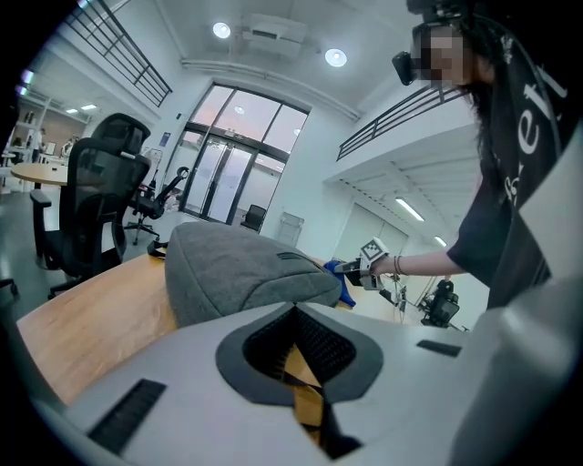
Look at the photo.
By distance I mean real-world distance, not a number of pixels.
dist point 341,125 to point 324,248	13 feet
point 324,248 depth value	14 feet
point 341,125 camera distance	12 feet
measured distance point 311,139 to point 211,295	15 feet
